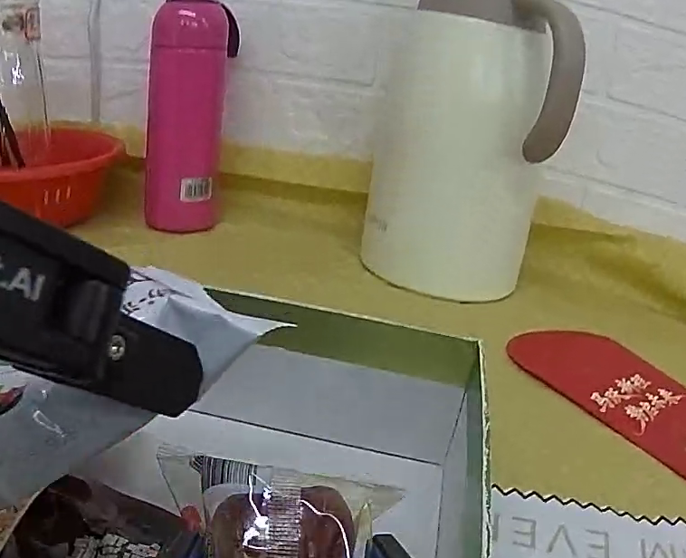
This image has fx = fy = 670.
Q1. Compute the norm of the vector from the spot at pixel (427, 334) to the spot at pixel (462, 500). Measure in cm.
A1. 8.1 cm

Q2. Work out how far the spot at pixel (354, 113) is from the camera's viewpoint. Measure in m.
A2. 0.598 m

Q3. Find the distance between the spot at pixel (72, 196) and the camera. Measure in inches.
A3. 20.8 in

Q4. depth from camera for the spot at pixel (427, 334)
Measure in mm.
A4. 286 mm

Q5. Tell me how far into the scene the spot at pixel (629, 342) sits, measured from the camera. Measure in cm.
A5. 48.1 cm

